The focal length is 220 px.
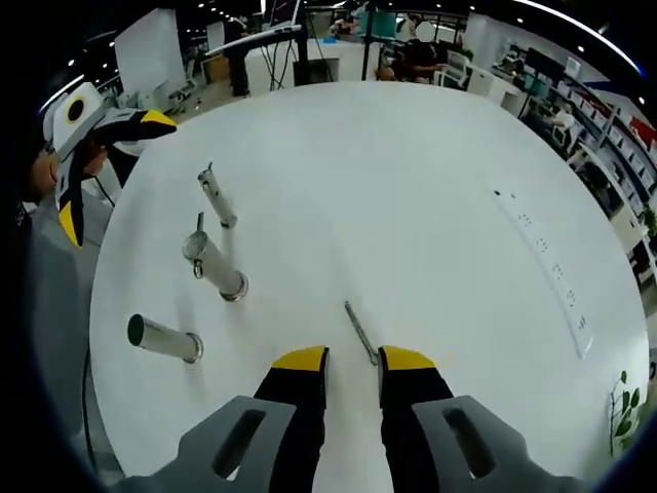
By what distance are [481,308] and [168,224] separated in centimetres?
33.7

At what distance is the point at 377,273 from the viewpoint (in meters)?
0.172

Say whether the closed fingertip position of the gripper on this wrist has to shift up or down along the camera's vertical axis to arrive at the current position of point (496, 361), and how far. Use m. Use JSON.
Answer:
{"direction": "down", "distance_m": 0.030}

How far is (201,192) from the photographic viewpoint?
22.0cm

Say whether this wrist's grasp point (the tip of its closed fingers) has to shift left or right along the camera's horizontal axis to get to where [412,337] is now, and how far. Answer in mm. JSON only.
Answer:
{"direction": "right", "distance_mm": 48}

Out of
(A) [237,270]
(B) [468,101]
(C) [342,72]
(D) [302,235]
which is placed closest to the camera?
(A) [237,270]

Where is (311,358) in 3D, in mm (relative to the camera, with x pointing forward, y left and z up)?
(93, 14, -51)

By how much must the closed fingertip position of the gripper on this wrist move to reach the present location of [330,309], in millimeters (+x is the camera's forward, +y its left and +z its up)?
(31, 13, 19)

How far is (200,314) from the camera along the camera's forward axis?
147 mm

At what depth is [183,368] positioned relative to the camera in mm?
121

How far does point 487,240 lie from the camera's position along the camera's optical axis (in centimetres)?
19.4

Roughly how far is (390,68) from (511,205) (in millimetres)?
2190

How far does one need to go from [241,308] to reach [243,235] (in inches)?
2.76

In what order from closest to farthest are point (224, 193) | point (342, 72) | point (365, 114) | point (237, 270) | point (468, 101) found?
point (237, 270), point (224, 193), point (365, 114), point (468, 101), point (342, 72)

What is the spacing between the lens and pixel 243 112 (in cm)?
34.5

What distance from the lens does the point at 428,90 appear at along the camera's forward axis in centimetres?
47.0

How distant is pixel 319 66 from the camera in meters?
1.531

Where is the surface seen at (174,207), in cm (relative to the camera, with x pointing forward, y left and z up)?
(20.8, 20.9, 5.4)

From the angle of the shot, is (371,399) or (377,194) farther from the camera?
(377,194)

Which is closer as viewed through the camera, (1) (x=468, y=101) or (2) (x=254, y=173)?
(2) (x=254, y=173)

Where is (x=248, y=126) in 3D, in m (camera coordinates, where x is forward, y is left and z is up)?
(0.305, 0.160, 0.214)

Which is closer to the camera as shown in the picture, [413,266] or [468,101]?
[413,266]

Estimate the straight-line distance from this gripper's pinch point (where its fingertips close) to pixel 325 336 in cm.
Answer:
2.5

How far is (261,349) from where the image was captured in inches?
5.43

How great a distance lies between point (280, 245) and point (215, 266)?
0.072m

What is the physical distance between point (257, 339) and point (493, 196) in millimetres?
311

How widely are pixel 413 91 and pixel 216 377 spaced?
673 millimetres
